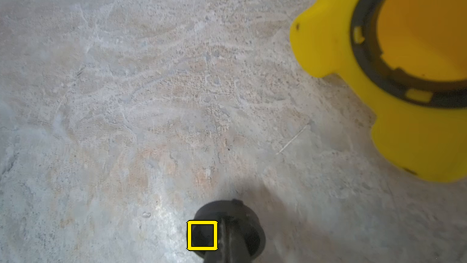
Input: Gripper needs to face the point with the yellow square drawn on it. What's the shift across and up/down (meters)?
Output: Relative to where the gripper currently aims, the point with the yellow square drawn on it lies 0.01 meters to the left and 0.00 meters down.
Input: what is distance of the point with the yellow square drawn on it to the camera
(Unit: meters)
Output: From the viewpoint of this photo, the point with the yellow square drawn on it is 0.10 meters away.
